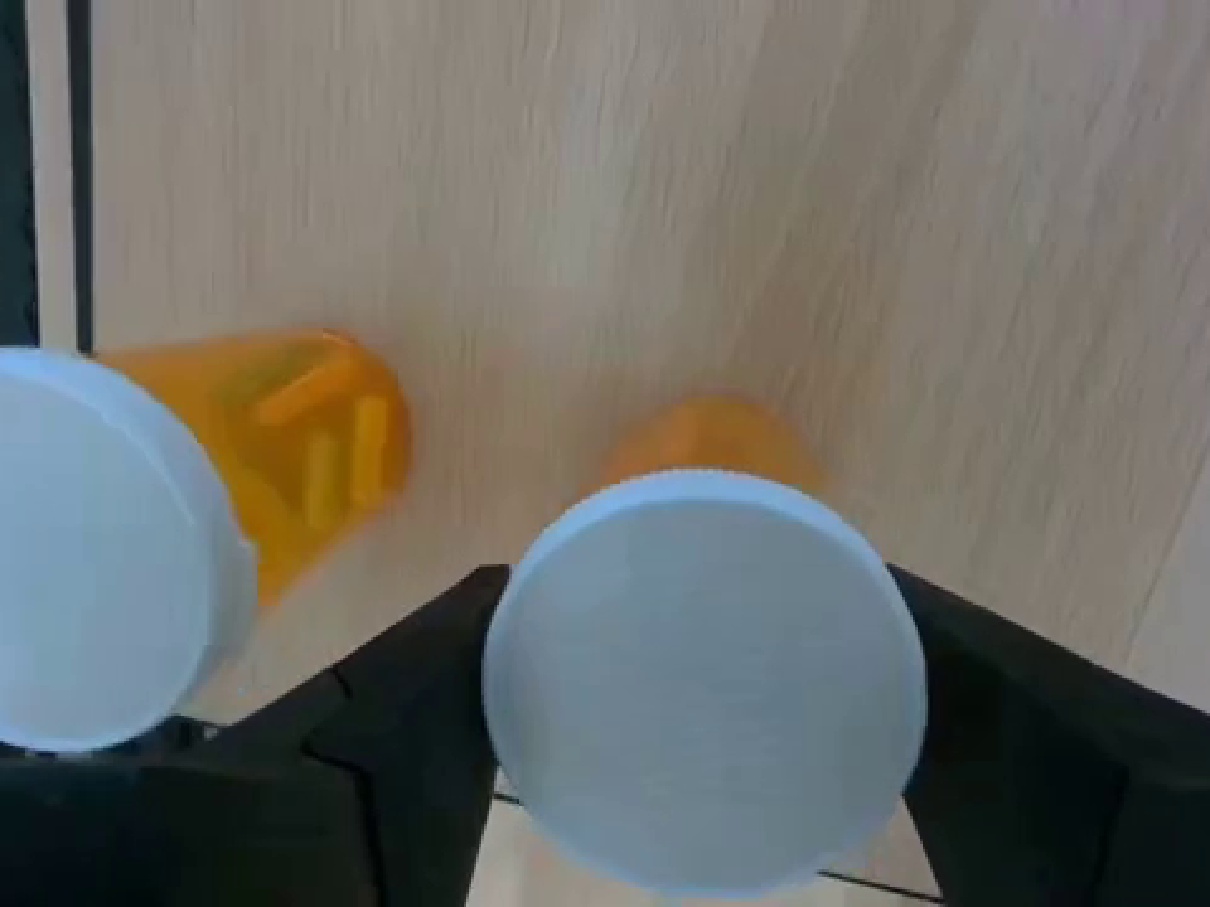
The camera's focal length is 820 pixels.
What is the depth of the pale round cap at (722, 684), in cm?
8.2
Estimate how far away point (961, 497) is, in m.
0.14
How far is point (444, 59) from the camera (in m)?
0.13
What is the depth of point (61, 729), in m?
0.09
